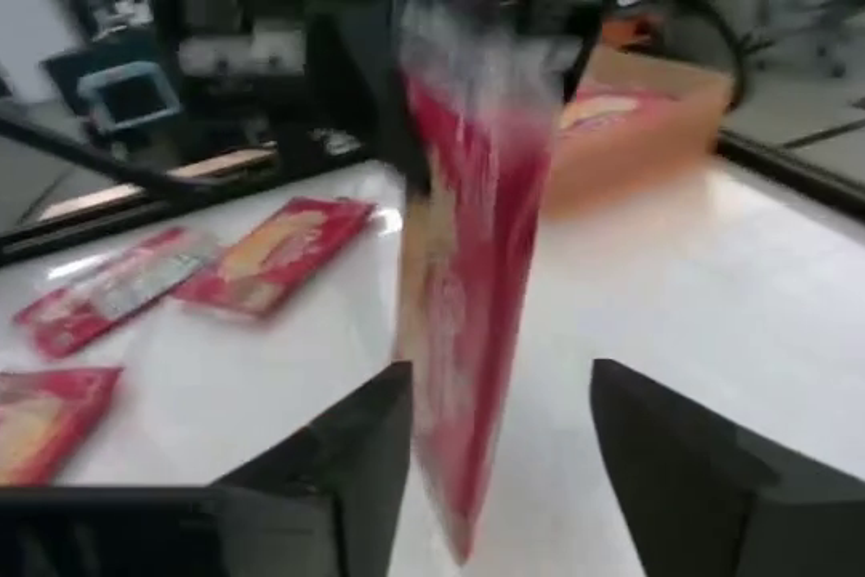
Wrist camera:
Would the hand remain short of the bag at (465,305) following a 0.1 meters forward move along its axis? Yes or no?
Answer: no
